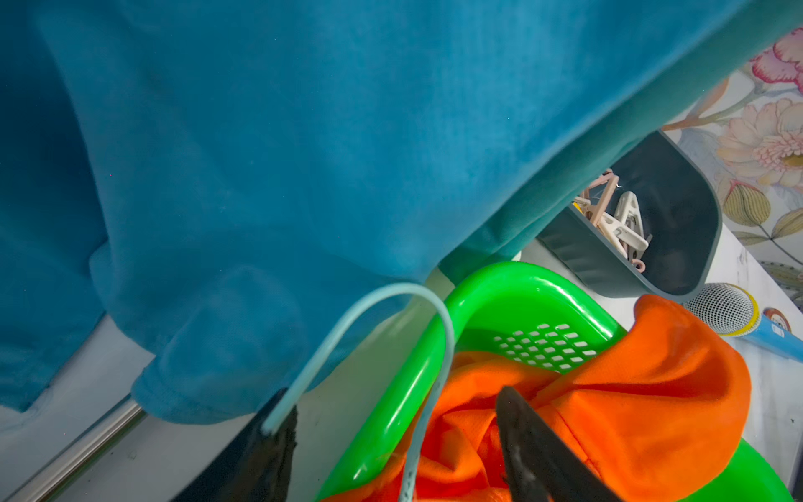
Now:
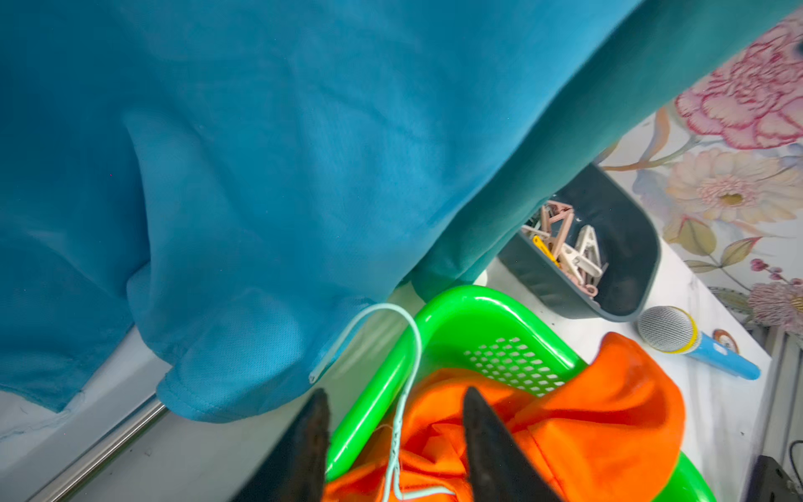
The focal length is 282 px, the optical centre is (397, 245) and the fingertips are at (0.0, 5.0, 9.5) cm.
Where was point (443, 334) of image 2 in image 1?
[476, 319]
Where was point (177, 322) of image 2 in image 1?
[154, 307]
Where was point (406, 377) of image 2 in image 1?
[437, 376]
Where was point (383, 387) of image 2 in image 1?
[410, 386]
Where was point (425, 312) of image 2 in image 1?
[457, 295]
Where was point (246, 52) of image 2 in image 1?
out of view
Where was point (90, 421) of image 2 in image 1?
[63, 420]
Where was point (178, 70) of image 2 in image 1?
out of view
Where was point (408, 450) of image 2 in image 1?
[424, 456]
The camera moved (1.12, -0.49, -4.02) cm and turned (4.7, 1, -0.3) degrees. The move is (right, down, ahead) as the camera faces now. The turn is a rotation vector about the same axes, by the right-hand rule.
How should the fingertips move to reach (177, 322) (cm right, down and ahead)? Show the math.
Match in image 1: (154, 307)
Lens distortion: small
Without the rotation = (154, 307) rotated by (-4.7, -1, 0.3) degrees = (139, 332)
Shift in x = 139 - 177 = -38 px
Pixels from centre = 139 - 397 = -258 px
Depth = (focal length × move right - pixels from centre × move ahead) / shift = (282 × 1.12 - (-258) × (-4.02)) / (-38) = (315.84 - 1037.16) / (-38) = -721.32 / (-38) = 19.0 cm
Right of the camera ≈ -14.8 cm
Down from the camera ≈ 4.9 cm
Offset = (right, down, depth) - fingertips = (-14.8, 4.9, 19.0) - (0.0, 5.0, 9.5) = (-14.8, -0.1, 9.5) cm
Between the fingers? no
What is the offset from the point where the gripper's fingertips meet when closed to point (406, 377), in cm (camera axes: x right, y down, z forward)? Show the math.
Match in image 1: (437, 376)
Lens distortion: small
Without the rotation = (437, 376) rotated by (-4.7, -1, 0.3) degrees = (433, 405)
Shift in y = 405 - 377 = 28 px
Pixels from centre = 405 - 245 = 160 px
Depth = (focal length × move down - pixels from centre × move ahead) / shift = (282 × (-0.49) - 160 × (-4.02)) / 28 = (-138.18 - (-643.2)) / 28 = 505.02 / 28 = 18.0 cm
Right of the camera ≈ 0.6 cm
Down from the camera ≈ 8.0 cm
Offset = (right, down, depth) - fingertips = (0.6, 8.0, 18.0) - (0.0, 5.0, 9.5) = (0.6, 3.0, 8.5) cm
Between the fingers? no
